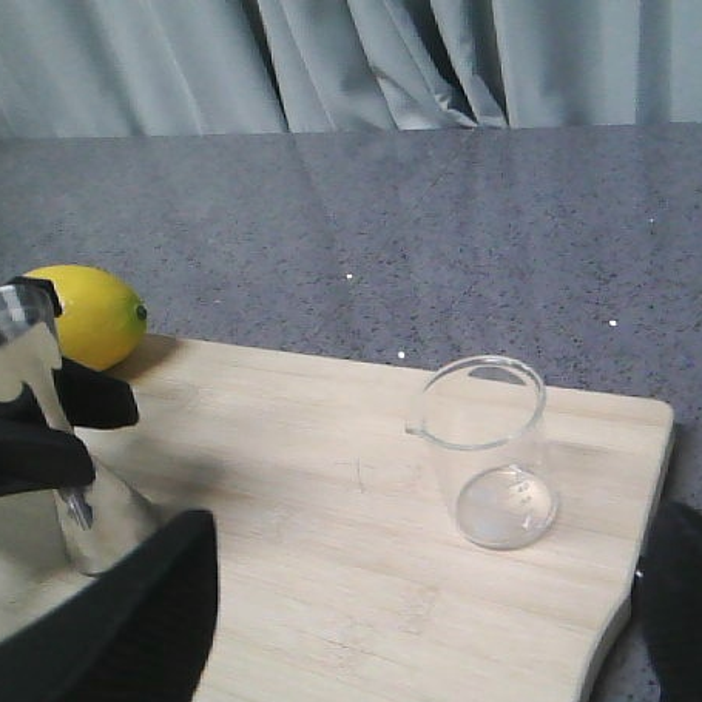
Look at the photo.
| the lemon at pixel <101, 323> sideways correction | 18 cm left |
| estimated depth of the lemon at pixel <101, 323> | 41 cm |
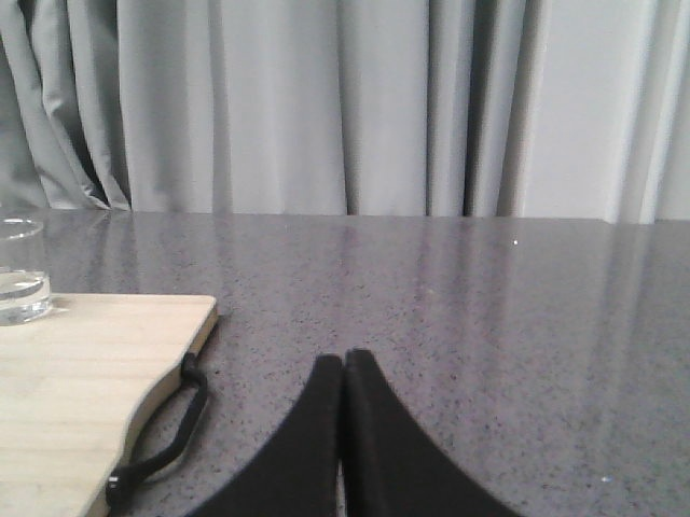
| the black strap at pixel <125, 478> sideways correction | 9 cm left |
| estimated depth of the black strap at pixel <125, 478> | 23 cm |
